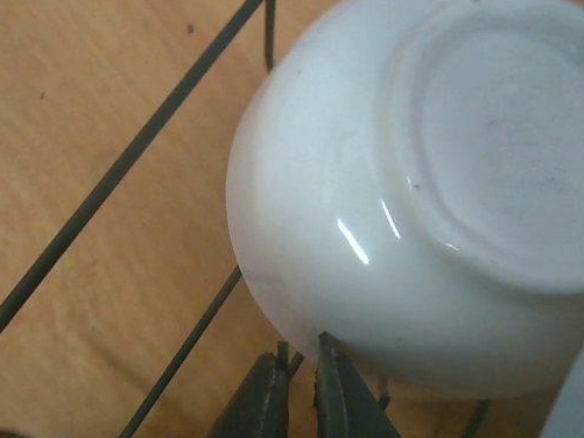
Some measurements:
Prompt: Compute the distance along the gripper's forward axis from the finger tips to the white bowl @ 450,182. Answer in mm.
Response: 12

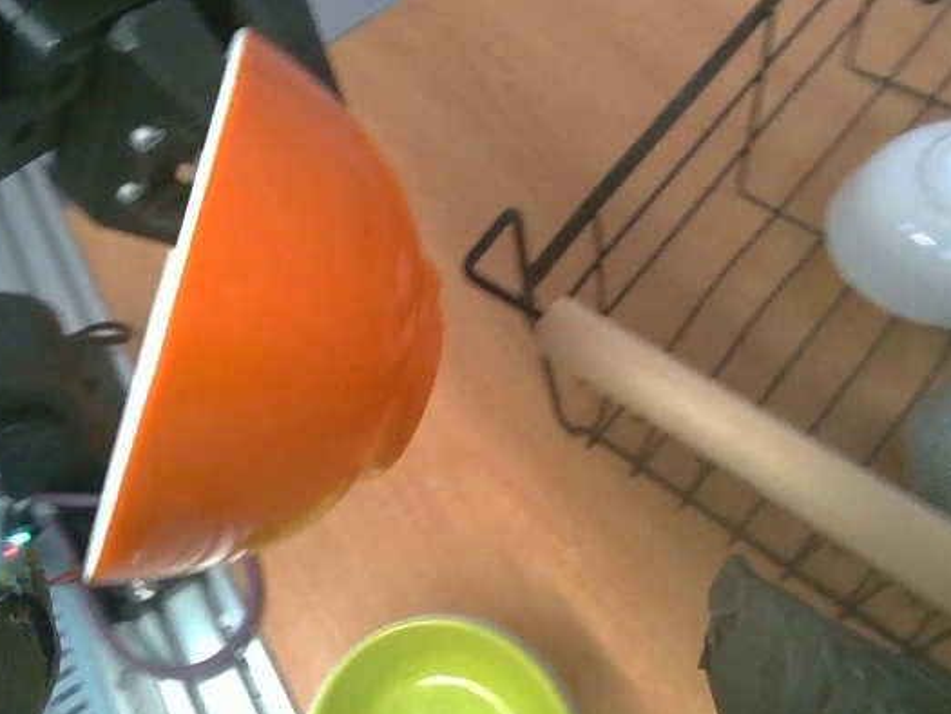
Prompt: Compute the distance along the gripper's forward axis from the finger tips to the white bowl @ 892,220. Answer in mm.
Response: 278

